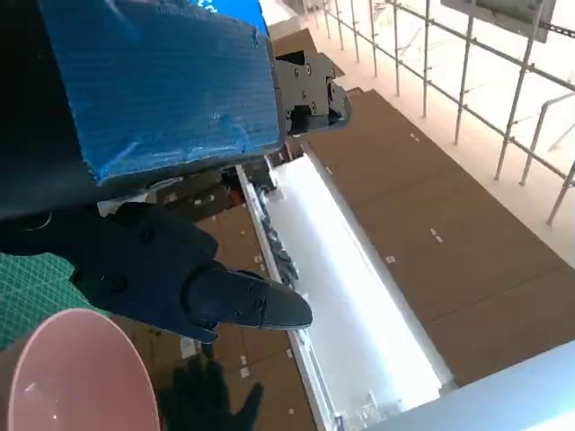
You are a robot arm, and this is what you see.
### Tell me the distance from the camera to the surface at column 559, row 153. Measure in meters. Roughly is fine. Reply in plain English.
The distance between the lens and the surface at column 559, row 153 is 2.6 m.

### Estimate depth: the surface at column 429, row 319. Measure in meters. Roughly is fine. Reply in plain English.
From the viewpoint of this photo, the surface at column 429, row 319 is 2.0 m away.

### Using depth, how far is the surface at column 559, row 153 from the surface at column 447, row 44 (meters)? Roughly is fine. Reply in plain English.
The estimated distance from the surface at column 447, row 44 to the surface at column 559, row 153 is 1.3 m.

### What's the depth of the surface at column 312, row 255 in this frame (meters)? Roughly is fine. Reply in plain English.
Looking through the camera, the surface at column 312, row 255 is about 2.9 m away.

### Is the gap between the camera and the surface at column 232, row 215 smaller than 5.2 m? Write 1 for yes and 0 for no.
1

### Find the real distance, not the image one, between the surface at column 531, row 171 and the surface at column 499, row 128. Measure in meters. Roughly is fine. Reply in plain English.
distance from the surface at column 531, row 171 to the surface at column 499, row 128 is roughly 0.4 m

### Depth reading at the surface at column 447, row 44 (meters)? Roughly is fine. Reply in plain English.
The picture puts the surface at column 447, row 44 at a depth of 3.1 m.

